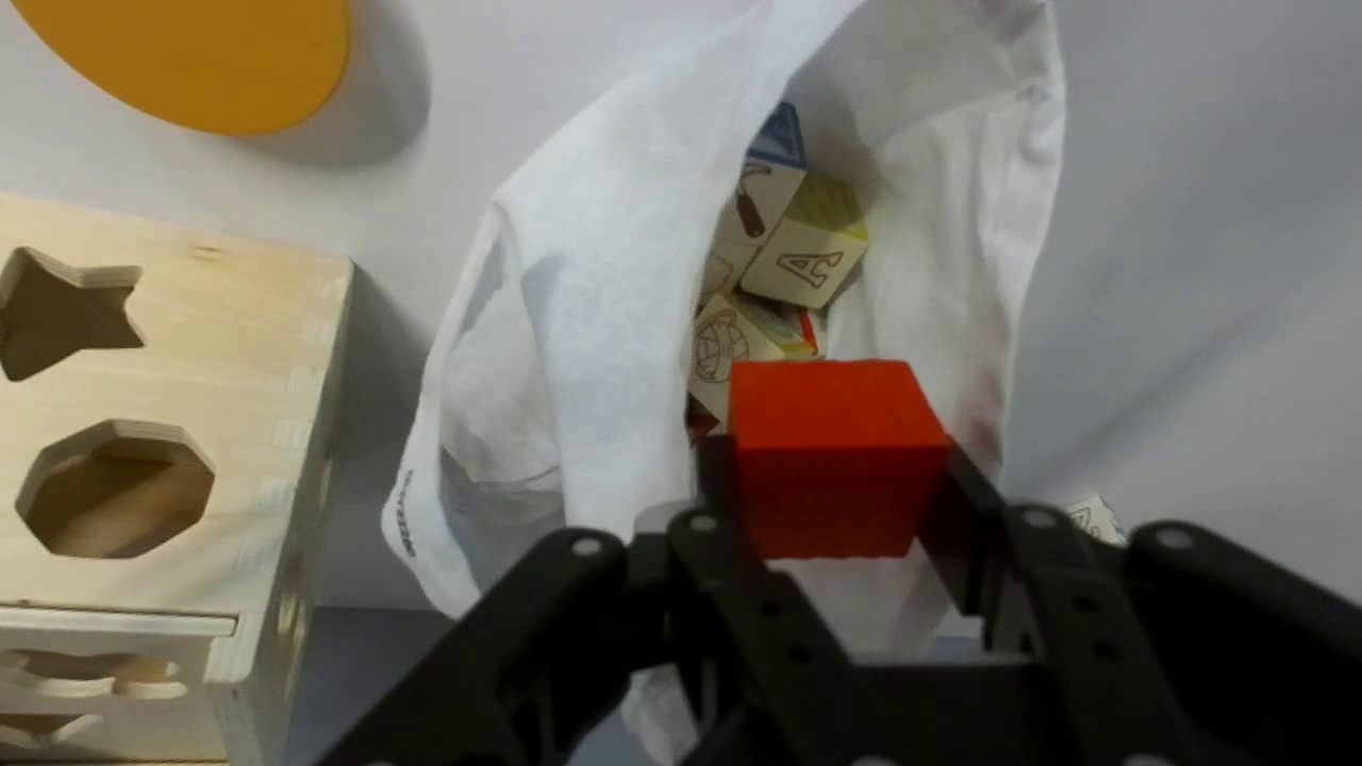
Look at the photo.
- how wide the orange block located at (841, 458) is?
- 0.041 m.
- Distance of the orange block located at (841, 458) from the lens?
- 0.147 m.
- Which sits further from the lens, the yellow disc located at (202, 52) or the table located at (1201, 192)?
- The table.
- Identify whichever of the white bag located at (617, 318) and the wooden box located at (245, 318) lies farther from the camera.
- The wooden box.
